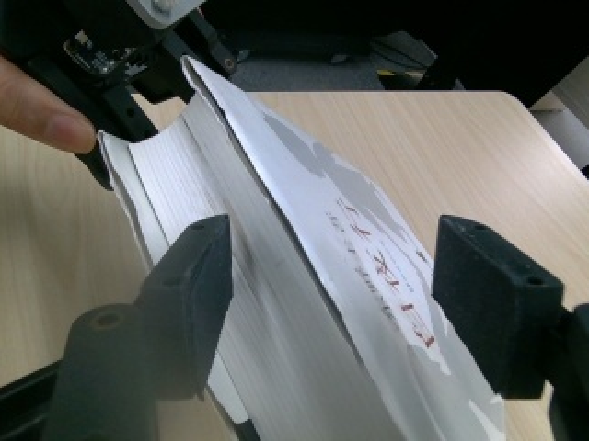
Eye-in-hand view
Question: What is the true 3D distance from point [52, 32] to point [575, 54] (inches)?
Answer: 53.0

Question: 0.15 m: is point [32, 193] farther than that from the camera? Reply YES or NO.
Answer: YES

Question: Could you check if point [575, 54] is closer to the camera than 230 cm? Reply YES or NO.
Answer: YES

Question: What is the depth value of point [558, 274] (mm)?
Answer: 346

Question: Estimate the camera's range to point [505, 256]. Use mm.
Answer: 77

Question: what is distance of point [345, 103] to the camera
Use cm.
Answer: 40.0

